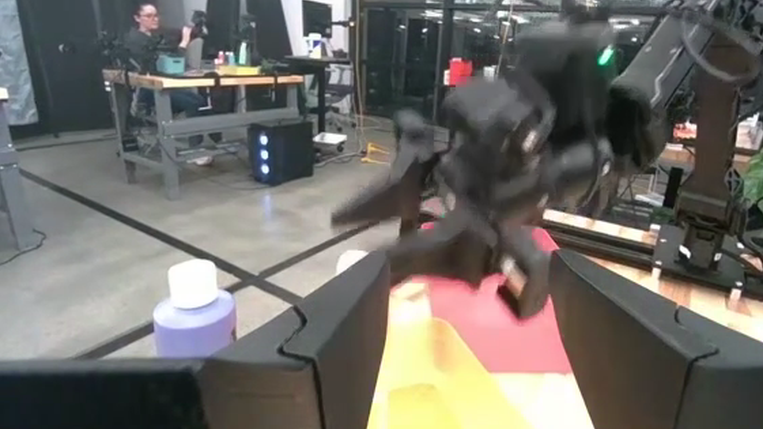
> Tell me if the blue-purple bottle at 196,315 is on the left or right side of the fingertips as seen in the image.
Left
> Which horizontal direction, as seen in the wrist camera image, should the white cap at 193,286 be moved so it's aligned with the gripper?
Right
